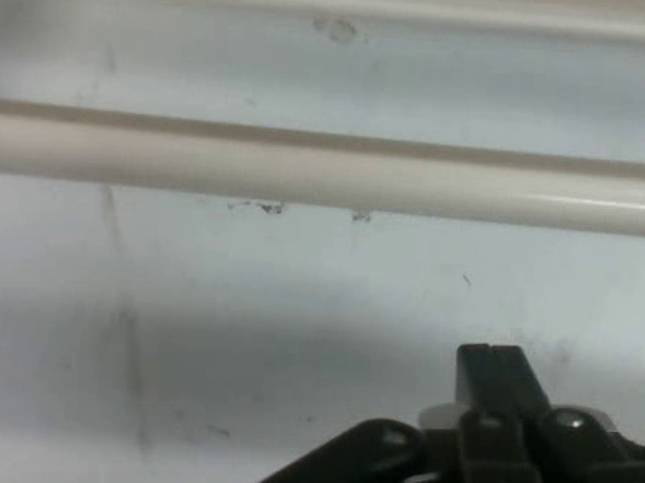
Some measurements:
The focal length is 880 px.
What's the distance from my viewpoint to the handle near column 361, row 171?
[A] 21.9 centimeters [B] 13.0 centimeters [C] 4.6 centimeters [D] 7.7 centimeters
[A] 21.9 centimeters

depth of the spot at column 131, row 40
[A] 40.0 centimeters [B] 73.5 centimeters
[A] 40.0 centimeters

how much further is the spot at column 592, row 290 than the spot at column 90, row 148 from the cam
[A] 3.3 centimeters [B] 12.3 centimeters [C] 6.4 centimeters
[B] 12.3 centimeters

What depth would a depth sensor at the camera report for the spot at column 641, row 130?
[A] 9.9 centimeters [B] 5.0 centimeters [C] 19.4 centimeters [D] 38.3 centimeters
[D] 38.3 centimeters

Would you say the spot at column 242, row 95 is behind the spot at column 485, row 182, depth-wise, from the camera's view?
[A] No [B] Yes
[B] Yes

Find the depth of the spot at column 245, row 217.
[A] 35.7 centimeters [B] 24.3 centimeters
[A] 35.7 centimeters

